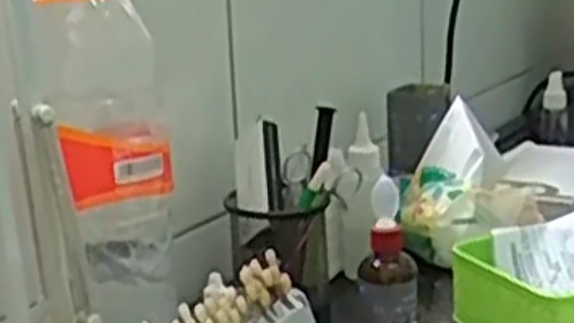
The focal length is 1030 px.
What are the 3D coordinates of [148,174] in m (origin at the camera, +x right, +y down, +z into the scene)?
(-0.089, 0.008, 0.668)

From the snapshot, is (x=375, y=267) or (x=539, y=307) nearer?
(x=539, y=307)

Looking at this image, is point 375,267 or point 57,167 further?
point 375,267

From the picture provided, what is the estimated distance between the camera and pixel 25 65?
1.908 ft

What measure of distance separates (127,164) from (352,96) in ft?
1.59

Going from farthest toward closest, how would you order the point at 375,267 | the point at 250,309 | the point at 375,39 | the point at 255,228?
the point at 375,39 → the point at 255,228 → the point at 375,267 → the point at 250,309

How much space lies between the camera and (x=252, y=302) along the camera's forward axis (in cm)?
68.5

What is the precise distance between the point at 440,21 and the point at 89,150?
76.2 cm

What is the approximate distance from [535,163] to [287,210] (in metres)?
0.53

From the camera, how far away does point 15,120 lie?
0.59m

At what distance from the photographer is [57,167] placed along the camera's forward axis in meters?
0.59

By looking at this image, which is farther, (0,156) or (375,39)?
(375,39)

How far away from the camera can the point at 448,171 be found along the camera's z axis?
963mm

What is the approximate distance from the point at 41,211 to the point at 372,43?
60.7cm

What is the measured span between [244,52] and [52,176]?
411mm

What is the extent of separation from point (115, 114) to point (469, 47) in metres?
1.41

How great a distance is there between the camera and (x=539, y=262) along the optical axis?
0.80 metres

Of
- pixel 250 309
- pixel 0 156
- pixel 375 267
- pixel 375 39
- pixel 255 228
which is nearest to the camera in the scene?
pixel 0 156

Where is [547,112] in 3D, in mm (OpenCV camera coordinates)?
(346, -65, 1356)

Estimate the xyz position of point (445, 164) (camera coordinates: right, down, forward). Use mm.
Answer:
(151, 3, 981)

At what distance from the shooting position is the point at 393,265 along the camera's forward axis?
2.439ft

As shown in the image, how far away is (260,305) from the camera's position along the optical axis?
0.70 metres

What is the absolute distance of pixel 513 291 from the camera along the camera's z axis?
700 mm
